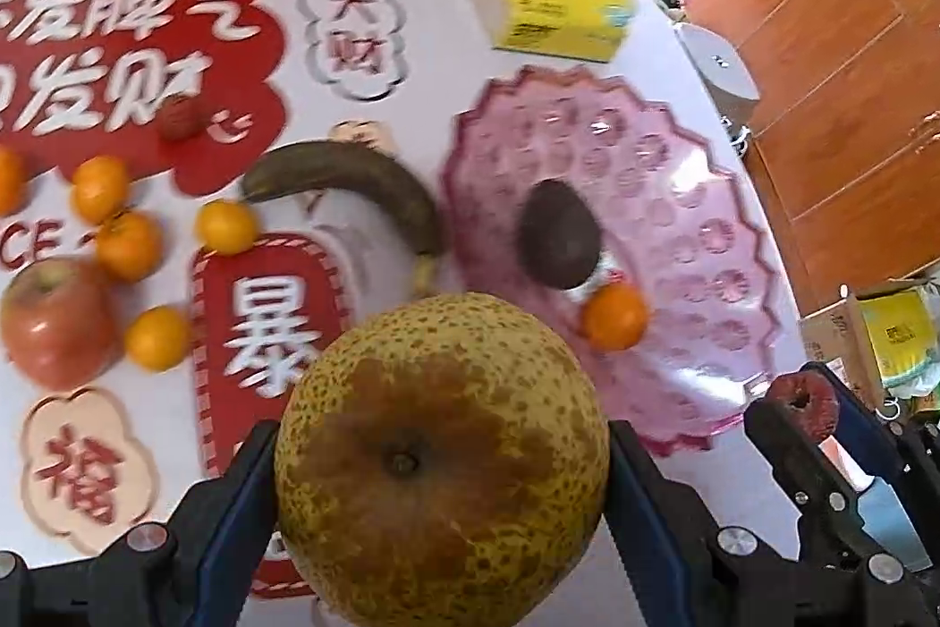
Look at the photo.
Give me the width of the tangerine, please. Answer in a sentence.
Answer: The span of the tangerine from edge to edge is 4.6 cm.
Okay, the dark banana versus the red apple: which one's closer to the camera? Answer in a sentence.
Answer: Comparing how far the dark banana and the red apple are from the camera, the nearer is the red apple.
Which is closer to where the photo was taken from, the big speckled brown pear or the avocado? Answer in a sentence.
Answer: Measured from the camera, the closer of the big speckled brown pear and the avocado is the big speckled brown pear.
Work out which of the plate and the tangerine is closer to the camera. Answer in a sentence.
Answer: When the plate and the tangerine are compared by distance to the camera, the closer is the tangerine.
